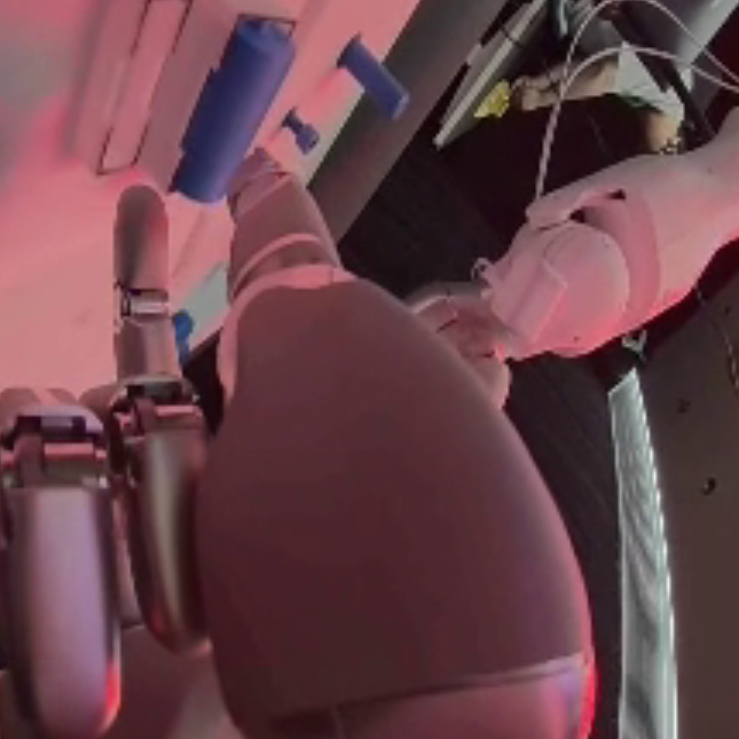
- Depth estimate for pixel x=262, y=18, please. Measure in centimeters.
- 13.1 cm
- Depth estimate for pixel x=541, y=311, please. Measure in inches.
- 13.9 in
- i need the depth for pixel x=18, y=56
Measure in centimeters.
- 8.0 cm
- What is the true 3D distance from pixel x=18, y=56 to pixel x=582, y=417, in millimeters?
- 2948 mm
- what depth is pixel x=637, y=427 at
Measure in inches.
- 115.9 in
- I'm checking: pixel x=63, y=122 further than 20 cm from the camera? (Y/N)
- N
